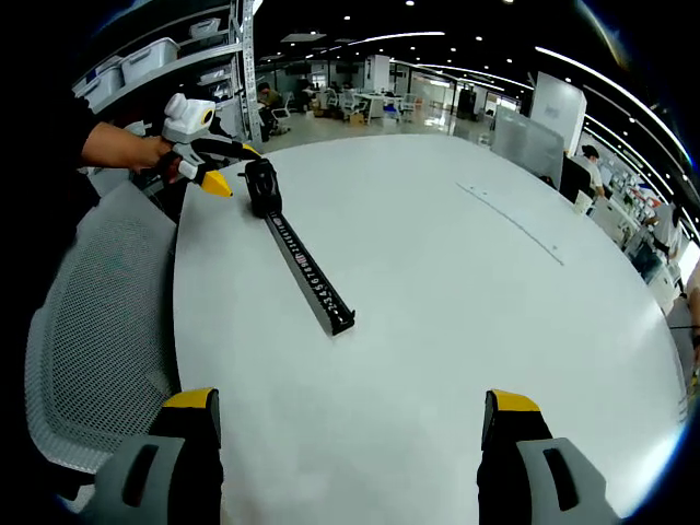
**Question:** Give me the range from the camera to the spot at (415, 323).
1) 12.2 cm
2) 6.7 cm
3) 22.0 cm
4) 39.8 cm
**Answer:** 3

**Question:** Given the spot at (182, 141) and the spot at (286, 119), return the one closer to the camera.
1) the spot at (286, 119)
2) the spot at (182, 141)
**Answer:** 2

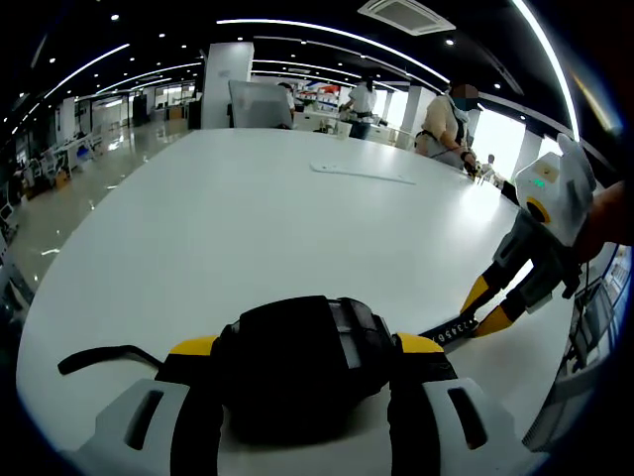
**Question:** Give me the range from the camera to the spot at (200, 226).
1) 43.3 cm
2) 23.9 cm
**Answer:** 2

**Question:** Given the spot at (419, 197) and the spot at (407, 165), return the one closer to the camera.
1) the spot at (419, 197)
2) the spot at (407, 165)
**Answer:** 1

